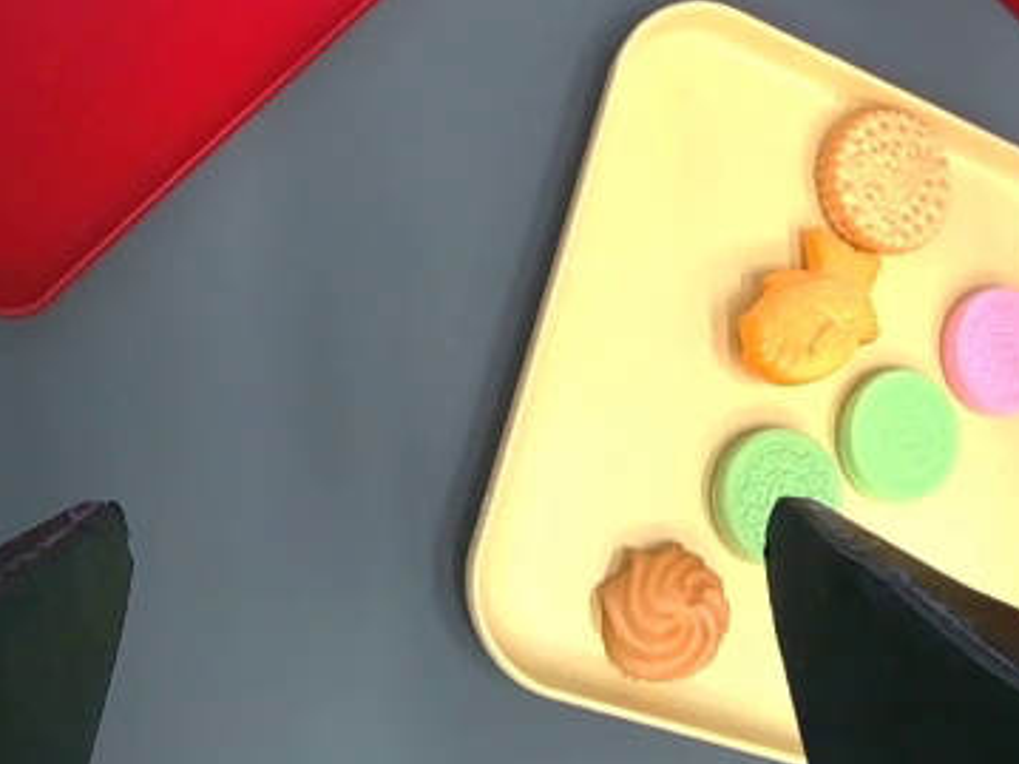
To pick up the orange swirl, how wide is it across? Maybe 1.5 inches.
what is distance between the round orange cookie at column 881, row 171 and the orange swirl at column 665, row 612 roughly 6.4 inches
The round orange cookie at column 881, row 171 is how far from the camera? 14.3 inches or so.
